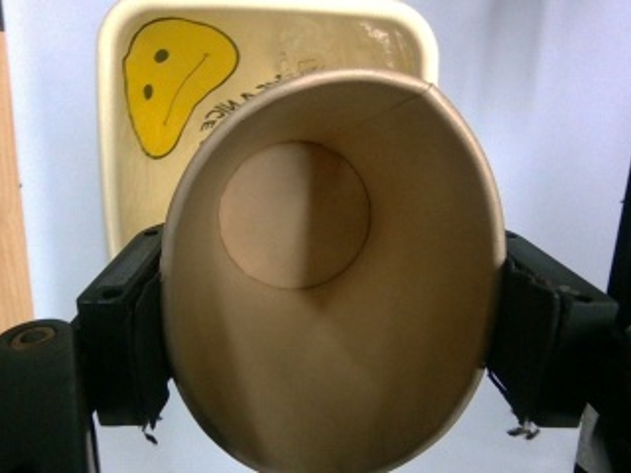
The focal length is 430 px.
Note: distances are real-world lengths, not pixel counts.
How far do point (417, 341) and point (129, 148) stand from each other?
7.09 inches

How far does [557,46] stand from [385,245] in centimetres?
29.7

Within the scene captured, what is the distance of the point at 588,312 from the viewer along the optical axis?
6.9cm

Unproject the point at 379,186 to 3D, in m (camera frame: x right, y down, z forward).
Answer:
(0.019, -0.015, 0.132)

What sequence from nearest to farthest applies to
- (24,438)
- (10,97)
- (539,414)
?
(24,438)
(539,414)
(10,97)

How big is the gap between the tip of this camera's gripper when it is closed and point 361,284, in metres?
0.030

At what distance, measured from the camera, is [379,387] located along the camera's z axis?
0.321ft

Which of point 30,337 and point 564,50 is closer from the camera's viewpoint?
point 30,337

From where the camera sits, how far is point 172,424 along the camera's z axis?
39.3cm

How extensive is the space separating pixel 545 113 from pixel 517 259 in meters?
0.315

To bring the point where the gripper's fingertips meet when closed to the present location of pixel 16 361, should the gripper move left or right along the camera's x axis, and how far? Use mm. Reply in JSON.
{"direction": "left", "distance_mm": 44}

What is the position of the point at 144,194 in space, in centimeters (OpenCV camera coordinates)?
(-9.7, -2.4, 23.7)

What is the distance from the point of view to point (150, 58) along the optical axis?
8.20 inches

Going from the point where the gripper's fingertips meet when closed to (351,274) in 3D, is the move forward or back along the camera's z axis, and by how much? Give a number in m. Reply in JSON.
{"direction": "forward", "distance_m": 0.035}

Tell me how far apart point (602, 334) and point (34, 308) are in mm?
418

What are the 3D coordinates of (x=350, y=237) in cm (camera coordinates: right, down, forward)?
(1.2, 0.0, 15.3)

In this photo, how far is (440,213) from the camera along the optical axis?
0.097 metres

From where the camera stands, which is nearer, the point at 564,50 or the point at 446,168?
the point at 446,168

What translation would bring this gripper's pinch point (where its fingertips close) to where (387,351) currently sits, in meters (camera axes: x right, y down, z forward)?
(0.016, 0.020, -0.010)

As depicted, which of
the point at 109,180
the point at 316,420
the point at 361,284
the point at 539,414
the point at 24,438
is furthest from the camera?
the point at 109,180

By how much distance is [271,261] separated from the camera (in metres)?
0.156

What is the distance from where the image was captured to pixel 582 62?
0.340m

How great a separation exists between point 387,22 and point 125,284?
0.571 feet

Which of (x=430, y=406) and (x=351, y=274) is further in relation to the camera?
(x=351, y=274)

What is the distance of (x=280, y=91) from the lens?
7.3 centimetres

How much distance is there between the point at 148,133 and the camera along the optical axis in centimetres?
23.1

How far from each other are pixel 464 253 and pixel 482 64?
297 mm
